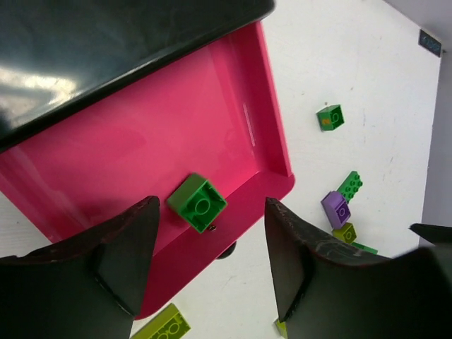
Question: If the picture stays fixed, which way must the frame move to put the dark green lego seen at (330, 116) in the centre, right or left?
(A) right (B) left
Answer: (A)

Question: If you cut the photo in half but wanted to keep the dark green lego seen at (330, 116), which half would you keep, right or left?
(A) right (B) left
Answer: (A)

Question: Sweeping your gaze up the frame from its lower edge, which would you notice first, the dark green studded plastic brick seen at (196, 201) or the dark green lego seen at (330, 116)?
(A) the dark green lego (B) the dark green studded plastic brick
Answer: (B)

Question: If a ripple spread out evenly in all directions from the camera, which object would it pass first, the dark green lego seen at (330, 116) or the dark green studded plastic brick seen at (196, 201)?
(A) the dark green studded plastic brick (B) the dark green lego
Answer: (A)

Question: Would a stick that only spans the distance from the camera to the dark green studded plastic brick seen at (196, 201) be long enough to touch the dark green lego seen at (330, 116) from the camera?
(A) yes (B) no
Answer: (B)

